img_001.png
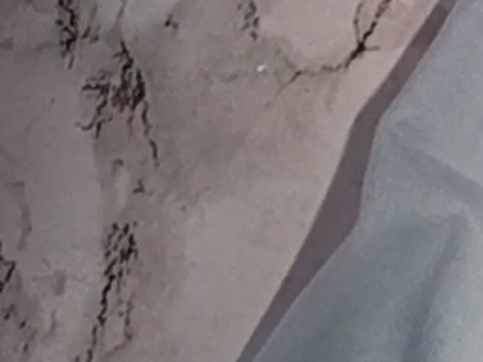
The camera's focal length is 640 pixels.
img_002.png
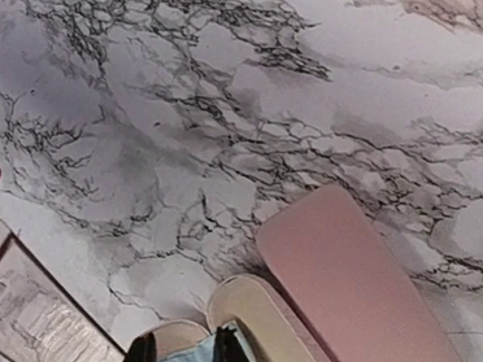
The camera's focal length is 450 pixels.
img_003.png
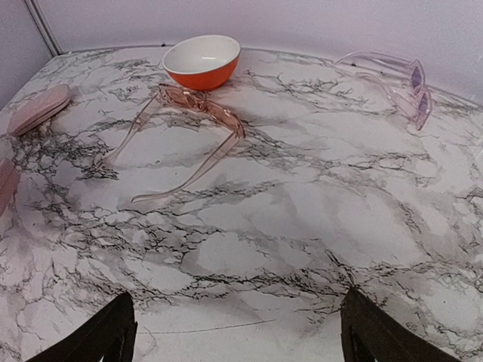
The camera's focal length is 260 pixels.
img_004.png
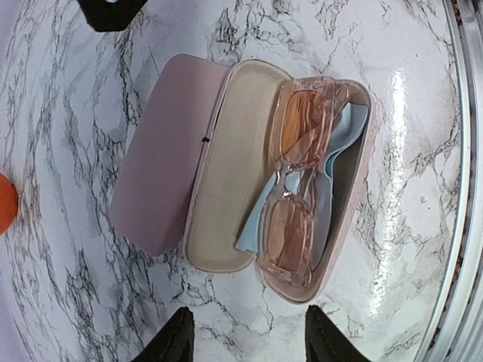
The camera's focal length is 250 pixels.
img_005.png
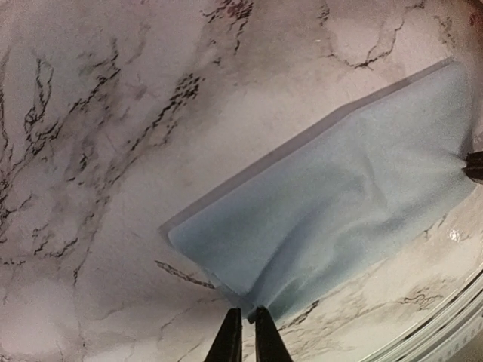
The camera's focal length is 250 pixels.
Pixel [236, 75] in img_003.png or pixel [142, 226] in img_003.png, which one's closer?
Pixel [142, 226] in img_003.png
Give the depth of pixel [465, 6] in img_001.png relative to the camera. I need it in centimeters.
Approximately 11.2cm
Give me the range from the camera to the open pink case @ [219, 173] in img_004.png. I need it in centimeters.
Approximately 18.9cm
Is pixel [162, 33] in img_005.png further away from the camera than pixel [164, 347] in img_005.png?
No
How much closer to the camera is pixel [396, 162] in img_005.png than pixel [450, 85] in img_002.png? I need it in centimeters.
24.1cm
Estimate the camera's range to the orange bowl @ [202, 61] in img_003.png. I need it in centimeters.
Approximately 39.0cm
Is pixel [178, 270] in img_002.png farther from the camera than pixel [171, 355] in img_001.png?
Yes
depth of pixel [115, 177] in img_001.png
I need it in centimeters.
Approximately 12.4cm
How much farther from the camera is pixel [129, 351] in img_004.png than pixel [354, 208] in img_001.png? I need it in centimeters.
13.7cm
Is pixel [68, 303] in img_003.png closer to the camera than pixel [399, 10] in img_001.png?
No
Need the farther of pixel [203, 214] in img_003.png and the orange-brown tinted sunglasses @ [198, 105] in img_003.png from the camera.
The orange-brown tinted sunglasses @ [198, 105] in img_003.png
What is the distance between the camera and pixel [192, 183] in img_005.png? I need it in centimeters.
Approximately 8.2cm
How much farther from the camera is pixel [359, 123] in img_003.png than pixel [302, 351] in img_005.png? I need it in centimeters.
20.2cm
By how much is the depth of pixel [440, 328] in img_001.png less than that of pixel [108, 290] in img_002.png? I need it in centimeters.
20.2cm
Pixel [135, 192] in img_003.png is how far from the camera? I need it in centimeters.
Approximately 29.1cm
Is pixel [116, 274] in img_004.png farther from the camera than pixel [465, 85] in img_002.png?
No
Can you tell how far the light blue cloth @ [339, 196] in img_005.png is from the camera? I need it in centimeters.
Approximately 8.6cm
